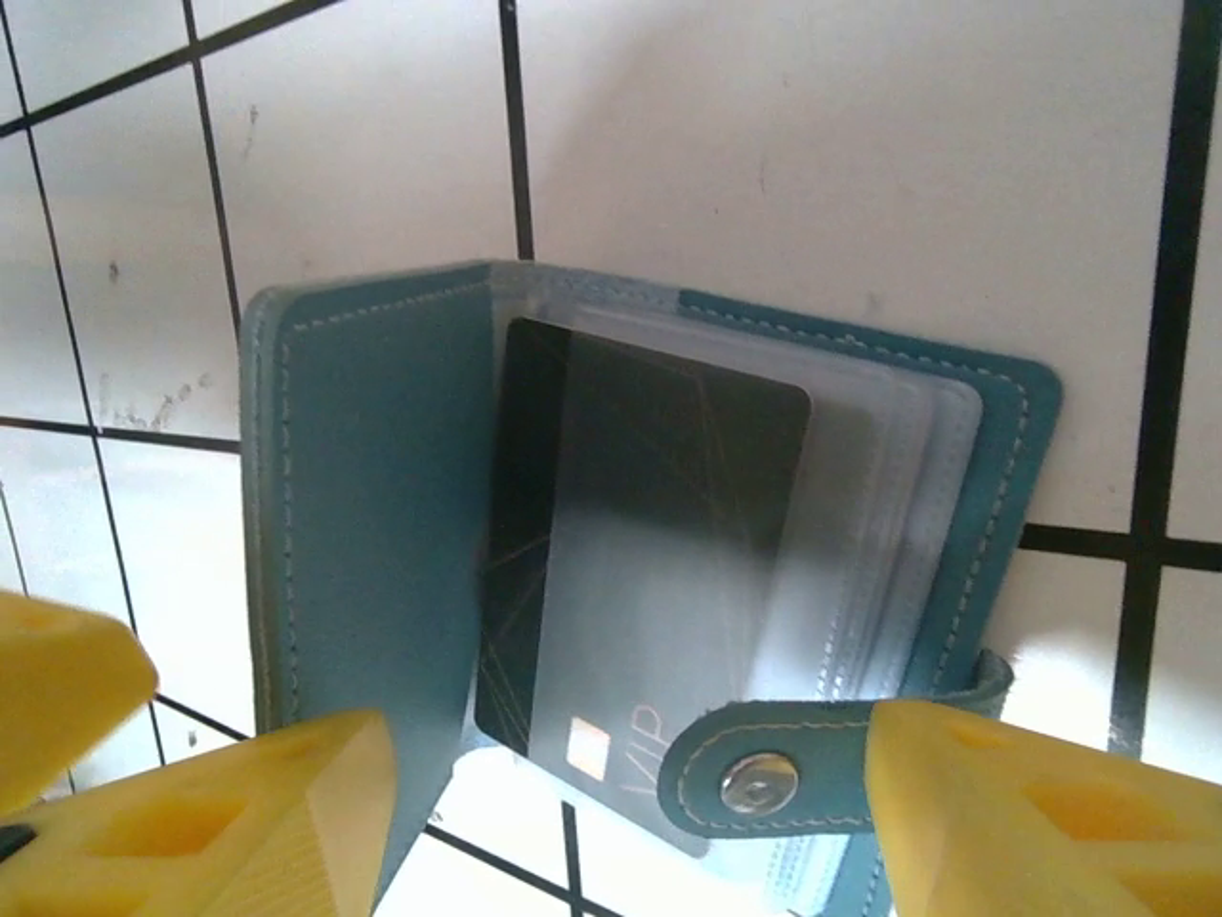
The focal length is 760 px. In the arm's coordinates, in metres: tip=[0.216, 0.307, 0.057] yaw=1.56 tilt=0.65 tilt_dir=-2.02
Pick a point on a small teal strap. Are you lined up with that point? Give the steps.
Small teal strap: at (823, 755)
Where the gripper would land if it went straight down: (748, 642)
Offset right in the picture ~ 0.019 m
Offset up in the picture ~ -0.005 m
Picture right, in the arm's axes = (cos(yaw), sin(yaw)) = (cos(1.56), sin(1.56)) = (0.011, 1.000)
Picture up, in the arm's axes = (-sin(yaw), cos(yaw)) = (-1.000, 0.011)
Move = offset right * picture right + offset up * picture up = 0.019 * (0.011, 1.000) + (-0.005) * (-1.000, 0.011) = (0.005, 0.019) m
Target = tip + move = (0.216, 0.307) + (0.005, 0.019) = (0.221, 0.326) m
Distance to move = sqrt(0.005**2 + 0.019**2) = 0.01965 m
Lined up (within 0.02 m)? 0.01965 < 0.02, so yes
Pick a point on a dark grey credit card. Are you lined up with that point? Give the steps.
Dark grey credit card: at (629, 554)
Where the gripper would land if it went straight down: (748, 642)
Offset right in the picture ~ -0.021 m
Offset up in the picture ~ 0.012 m
Picture right, in the arm's axes = (cos(yaw), sin(yaw)) = (cos(1.56), sin(1.56)) = (0.011, 1.000)
Picture up, in the arm's axes = (-sin(yaw), cos(yaw)) = (-1.000, 0.011)
Move = offset right * picture right + offset up * picture up = -0.021 * (0.011, 1.000) + 0.012 * (-1.000, 0.011) = (-0.012, -0.021) m
Target = tip + move = (0.216, 0.307) + (-0.012, -0.021) = (0.204, 0.286) m
Distance to move = sqrt((-0.012)**2 + (-0.021)**2) = 0.024 m
Lined up (within 0.02 m)? 0.024 >= 0.02, so no
